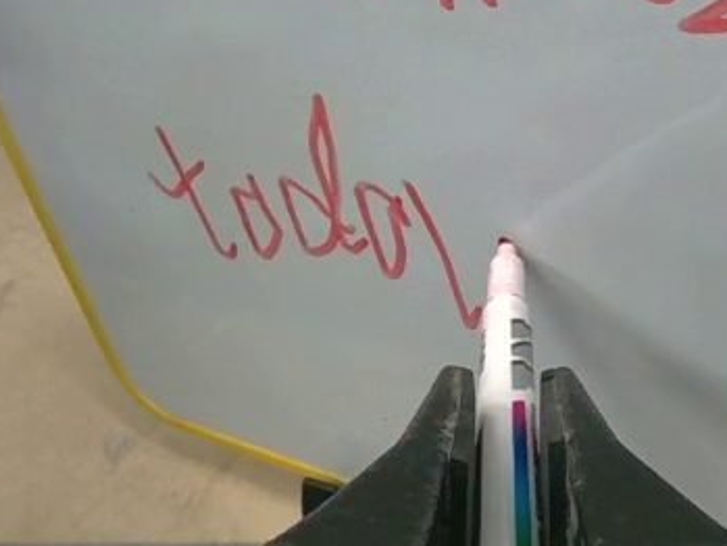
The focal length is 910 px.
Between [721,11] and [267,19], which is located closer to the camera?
[721,11]

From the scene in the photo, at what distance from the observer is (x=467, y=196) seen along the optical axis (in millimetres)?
211

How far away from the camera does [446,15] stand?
0.607 feet

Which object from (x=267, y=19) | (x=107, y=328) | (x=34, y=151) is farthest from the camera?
(x=107, y=328)

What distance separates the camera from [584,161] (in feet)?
0.607

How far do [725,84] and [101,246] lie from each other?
0.222 m

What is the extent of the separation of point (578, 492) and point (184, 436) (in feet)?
1.024

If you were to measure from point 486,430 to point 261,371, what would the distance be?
0.183 m

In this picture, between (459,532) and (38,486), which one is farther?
(38,486)

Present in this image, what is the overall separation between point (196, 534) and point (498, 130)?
231 mm

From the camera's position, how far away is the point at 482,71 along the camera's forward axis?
18.8 cm

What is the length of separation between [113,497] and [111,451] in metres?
0.021

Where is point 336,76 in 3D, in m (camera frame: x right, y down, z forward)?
(-0.005, -0.045, 0.212)

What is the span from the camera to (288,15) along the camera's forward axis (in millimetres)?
211

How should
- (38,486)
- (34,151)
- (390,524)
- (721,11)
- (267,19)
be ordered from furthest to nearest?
(38,486) > (34,151) > (267,19) > (721,11) > (390,524)

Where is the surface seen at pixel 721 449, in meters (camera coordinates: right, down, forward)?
(0.088, 0.043, 0.210)

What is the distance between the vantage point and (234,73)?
9.18 inches

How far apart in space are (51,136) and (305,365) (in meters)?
0.104

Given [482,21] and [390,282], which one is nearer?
[482,21]

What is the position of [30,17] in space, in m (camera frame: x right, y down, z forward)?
(-0.090, -0.070, 0.269)

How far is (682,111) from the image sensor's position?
0.541 ft

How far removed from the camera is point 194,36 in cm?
23.3

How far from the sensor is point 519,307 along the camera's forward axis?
180 millimetres
